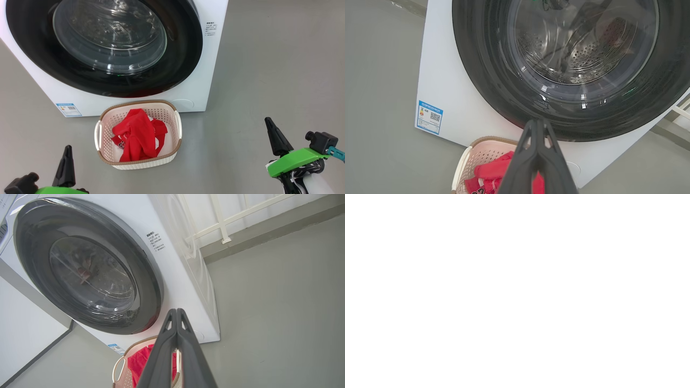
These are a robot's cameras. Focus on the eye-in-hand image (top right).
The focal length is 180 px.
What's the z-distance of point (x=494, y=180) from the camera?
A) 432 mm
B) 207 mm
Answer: A)
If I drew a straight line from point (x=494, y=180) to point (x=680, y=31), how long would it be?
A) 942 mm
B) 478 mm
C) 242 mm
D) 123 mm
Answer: B)
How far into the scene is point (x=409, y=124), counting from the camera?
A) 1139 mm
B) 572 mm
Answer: B)
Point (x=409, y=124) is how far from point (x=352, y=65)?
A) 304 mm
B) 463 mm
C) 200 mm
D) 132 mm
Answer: A)
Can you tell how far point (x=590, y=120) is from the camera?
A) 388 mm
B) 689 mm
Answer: A)
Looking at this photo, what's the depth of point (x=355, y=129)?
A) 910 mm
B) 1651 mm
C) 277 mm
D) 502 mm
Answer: D)
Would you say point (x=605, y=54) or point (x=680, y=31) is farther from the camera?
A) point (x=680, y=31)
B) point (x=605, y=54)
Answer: B)
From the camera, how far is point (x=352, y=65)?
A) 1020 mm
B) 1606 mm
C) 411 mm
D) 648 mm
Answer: D)
